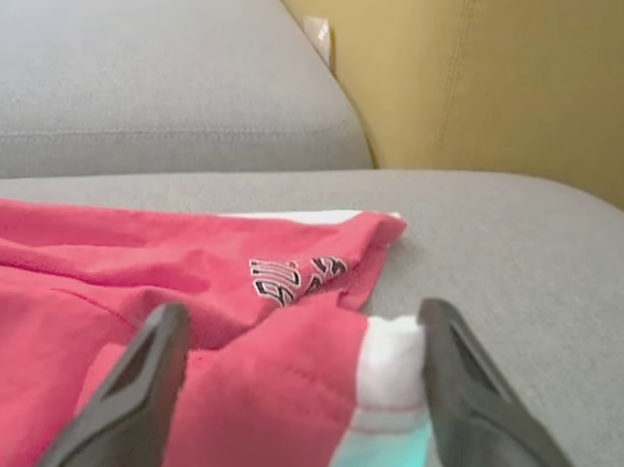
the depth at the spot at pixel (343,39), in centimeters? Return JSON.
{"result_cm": 83.9}

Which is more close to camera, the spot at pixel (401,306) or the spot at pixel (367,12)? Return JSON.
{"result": "spot at pixel (401,306)"}

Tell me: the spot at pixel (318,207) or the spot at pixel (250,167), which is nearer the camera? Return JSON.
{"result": "spot at pixel (318,207)"}

